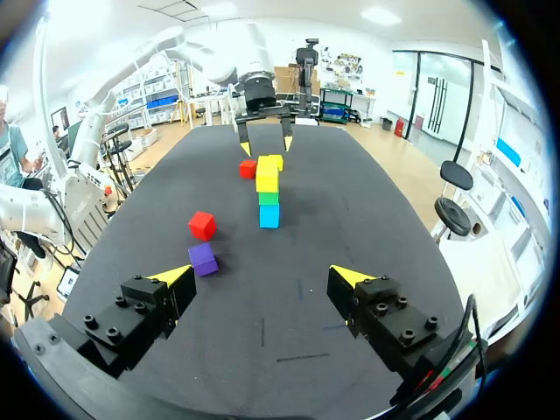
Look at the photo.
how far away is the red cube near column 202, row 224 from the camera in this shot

259 millimetres

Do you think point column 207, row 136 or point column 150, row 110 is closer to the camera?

Point column 207, row 136

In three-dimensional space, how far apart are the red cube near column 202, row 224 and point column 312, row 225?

175 millimetres

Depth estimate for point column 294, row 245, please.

269 millimetres

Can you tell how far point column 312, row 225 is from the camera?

300 millimetres

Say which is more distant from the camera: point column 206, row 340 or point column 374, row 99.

Point column 374, row 99

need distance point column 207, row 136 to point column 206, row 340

644 millimetres

